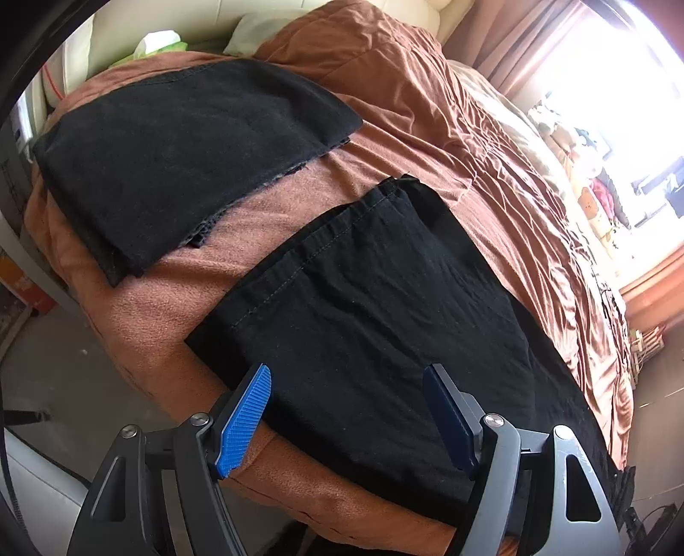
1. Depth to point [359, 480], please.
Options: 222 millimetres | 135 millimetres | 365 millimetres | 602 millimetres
135 millimetres
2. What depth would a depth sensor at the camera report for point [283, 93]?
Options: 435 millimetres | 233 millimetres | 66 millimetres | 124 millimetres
233 millimetres
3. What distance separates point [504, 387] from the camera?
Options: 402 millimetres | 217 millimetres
217 millimetres
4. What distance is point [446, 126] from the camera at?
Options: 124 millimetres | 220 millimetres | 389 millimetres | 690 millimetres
389 millimetres
